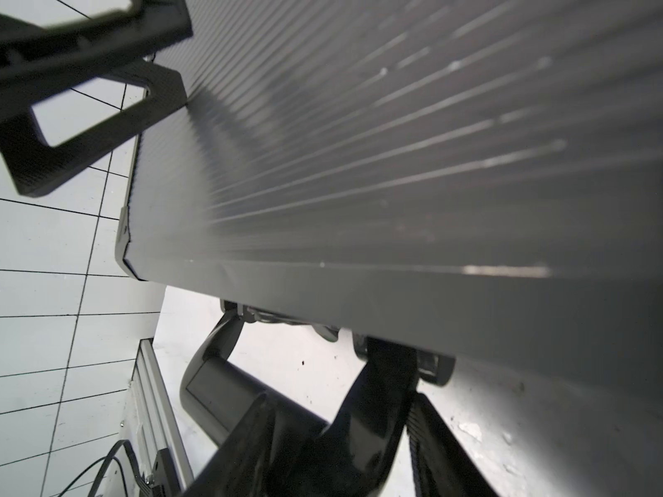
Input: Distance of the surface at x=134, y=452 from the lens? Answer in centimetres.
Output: 43.6
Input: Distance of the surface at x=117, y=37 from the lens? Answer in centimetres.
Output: 8.2
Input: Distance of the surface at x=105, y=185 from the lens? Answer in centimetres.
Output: 41.9
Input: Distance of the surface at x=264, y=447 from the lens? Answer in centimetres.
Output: 7.9
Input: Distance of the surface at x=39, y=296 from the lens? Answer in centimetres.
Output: 41.3
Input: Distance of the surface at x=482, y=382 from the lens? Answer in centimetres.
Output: 11.3
